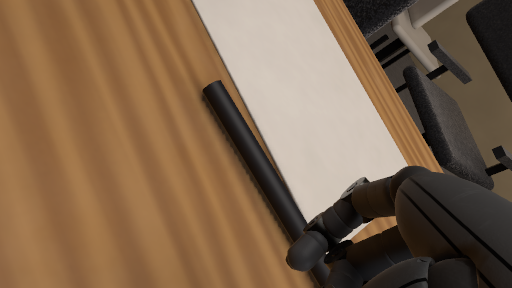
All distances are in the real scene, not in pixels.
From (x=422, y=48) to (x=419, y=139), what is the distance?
1980mm

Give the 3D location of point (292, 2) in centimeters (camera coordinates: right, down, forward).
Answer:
(4.4, -17.1, 47.9)

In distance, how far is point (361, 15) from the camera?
0.782 meters

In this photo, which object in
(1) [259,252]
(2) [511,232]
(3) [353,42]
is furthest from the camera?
(3) [353,42]

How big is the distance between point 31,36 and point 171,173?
10.5 cm

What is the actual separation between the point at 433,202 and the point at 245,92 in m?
0.241

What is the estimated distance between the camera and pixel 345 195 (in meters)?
0.154

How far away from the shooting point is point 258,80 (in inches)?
13.51

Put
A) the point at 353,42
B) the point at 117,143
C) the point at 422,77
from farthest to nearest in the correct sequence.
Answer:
1. the point at 422,77
2. the point at 353,42
3. the point at 117,143

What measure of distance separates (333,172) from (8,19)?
10.51 inches

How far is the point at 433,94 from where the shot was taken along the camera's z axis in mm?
1827

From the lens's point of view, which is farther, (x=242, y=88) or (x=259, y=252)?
(x=242, y=88)

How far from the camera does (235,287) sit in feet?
0.748

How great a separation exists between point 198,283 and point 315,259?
0.086 m

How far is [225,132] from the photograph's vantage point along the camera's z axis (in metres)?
0.285

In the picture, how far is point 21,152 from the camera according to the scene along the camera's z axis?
0.180 meters

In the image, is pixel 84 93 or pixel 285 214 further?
pixel 285 214

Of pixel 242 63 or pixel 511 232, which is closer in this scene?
pixel 511 232

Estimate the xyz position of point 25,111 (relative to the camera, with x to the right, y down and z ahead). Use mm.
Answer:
(-111, -16, 190)

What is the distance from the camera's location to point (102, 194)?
0.649 ft

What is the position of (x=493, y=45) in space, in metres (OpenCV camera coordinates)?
(0.899, -0.373, 1.497)

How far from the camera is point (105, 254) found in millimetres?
185

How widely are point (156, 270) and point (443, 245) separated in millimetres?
154
